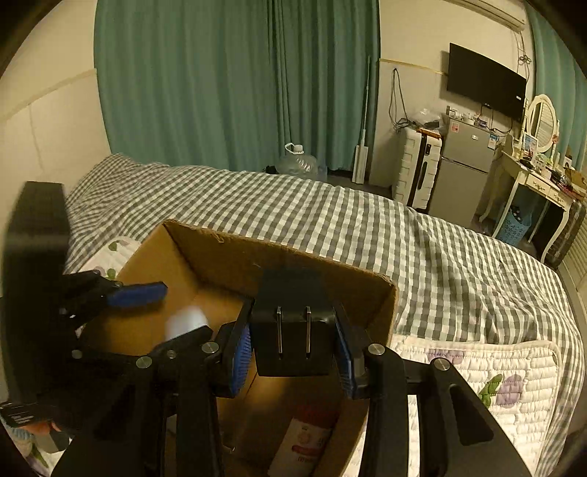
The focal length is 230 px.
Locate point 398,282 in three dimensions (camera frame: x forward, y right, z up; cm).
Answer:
(26.2, 13.4, -4.7)

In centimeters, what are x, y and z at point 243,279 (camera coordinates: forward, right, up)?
(22.2, -4.9, -3.4)

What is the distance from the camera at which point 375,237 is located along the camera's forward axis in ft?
1.005

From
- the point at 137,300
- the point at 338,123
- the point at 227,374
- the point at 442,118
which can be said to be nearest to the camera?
the point at 227,374

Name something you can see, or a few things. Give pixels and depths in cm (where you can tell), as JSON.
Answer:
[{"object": "grey checked cover", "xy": [366, 227], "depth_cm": 32.4}, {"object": "floral quilt", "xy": [476, 370]}, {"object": "black plug adapter", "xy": [293, 330], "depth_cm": 9.4}]

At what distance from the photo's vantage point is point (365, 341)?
8.2 centimetres

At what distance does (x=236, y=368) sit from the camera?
0.229 feet

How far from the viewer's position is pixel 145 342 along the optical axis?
191mm

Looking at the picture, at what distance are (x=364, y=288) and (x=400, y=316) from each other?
11.4 cm

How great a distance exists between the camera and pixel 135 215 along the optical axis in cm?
36.8

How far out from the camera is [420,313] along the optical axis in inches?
9.05

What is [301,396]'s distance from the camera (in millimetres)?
178

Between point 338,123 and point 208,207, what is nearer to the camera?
point 208,207

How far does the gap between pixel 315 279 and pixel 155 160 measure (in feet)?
4.108

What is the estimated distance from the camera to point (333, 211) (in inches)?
13.66

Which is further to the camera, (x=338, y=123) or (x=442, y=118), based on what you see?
(x=338, y=123)

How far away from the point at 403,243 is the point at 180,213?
1.237 feet

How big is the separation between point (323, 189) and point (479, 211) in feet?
6.368
